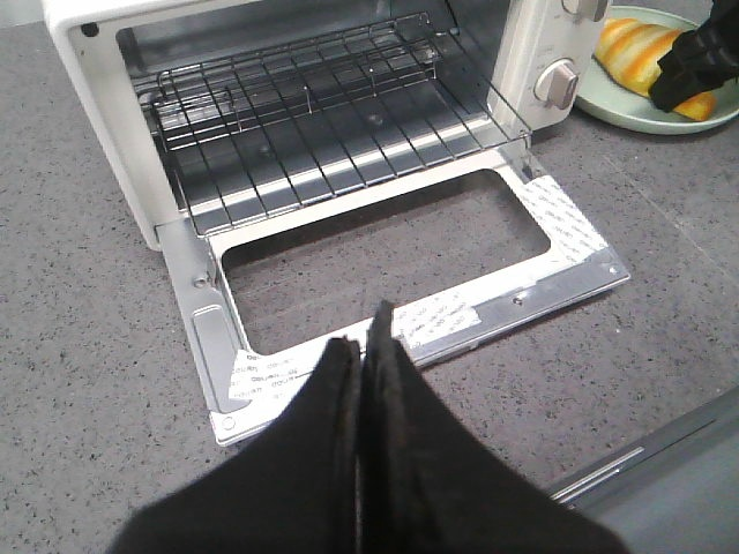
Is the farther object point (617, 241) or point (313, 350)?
point (617, 241)

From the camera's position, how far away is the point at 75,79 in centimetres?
28.5

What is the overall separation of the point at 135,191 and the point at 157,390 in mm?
127

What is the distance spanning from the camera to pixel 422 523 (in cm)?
6.2

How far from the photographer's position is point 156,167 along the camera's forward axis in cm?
35.3

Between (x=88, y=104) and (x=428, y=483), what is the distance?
0.29 metres

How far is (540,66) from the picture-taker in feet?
1.39

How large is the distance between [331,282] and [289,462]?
0.35m

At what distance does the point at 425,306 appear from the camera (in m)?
0.37

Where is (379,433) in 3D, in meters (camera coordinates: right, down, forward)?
(0.001, 0.030, 0.094)

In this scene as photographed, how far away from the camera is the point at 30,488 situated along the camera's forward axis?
0.33m

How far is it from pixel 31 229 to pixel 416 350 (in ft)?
1.03

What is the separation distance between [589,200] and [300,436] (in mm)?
445

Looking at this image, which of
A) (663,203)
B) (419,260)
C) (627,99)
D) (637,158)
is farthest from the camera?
(627,99)

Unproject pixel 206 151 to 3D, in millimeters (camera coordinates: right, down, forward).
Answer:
(-132, -80, 458)

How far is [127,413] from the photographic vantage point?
0.35m

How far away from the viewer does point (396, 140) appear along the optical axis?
454 mm

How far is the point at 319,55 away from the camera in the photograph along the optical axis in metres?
0.53

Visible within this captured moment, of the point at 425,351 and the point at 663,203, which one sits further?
the point at 663,203

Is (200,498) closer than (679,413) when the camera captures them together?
Yes

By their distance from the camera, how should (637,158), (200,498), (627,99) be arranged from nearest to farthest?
(200,498) < (637,158) < (627,99)

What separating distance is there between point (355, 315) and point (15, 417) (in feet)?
0.72

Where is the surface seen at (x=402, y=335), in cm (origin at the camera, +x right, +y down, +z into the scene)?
(2.0, 5.2, 35.2)
